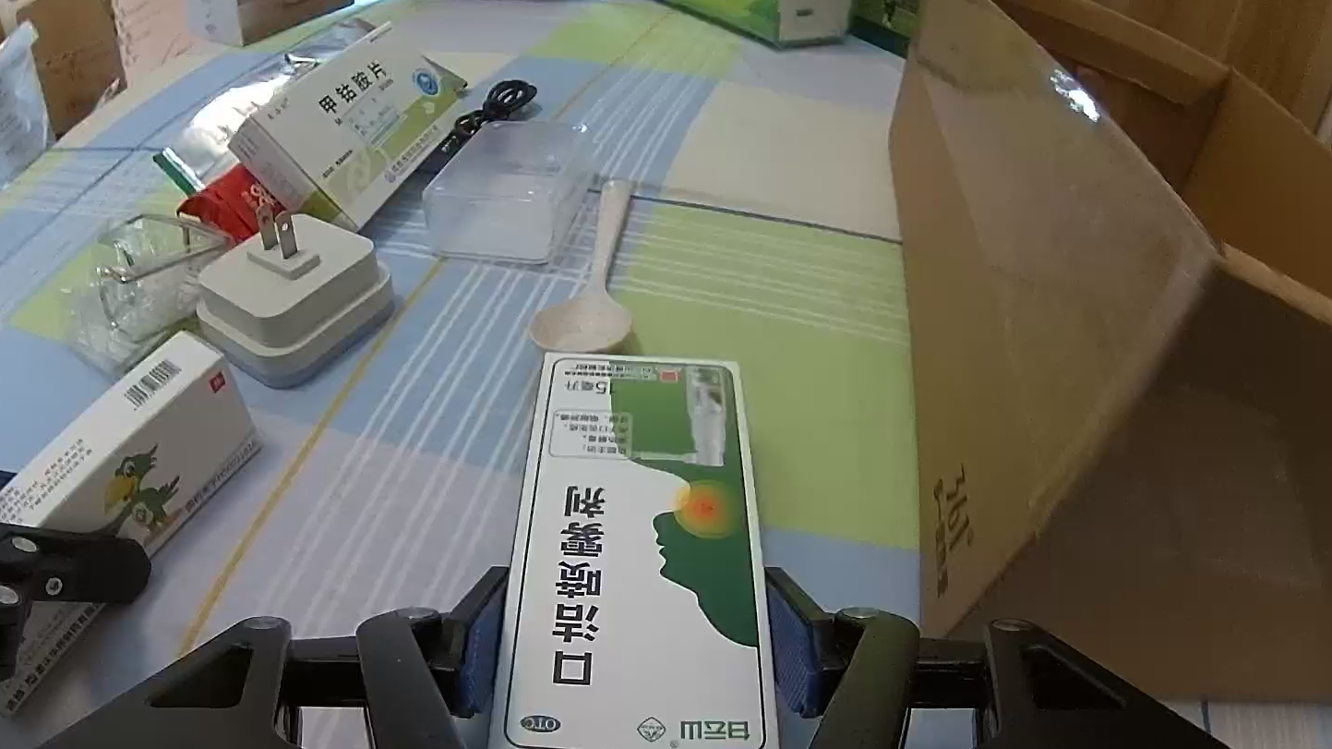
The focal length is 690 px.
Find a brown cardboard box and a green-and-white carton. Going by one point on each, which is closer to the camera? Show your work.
Brown cardboard box: pixel (1142, 267), depth ≈ 8.9 cm
Green-and-white carton: pixel (634, 655), depth ≈ 11.6 cm
Depths: 8.9 < 11.6
Closer: brown cardboard box
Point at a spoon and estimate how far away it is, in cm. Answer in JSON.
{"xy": [588, 321], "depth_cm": 24.8}
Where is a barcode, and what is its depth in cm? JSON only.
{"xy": [157, 375], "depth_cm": 16.8}
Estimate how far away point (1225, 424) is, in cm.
8.4
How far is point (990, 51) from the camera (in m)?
0.175
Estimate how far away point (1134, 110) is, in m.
0.305
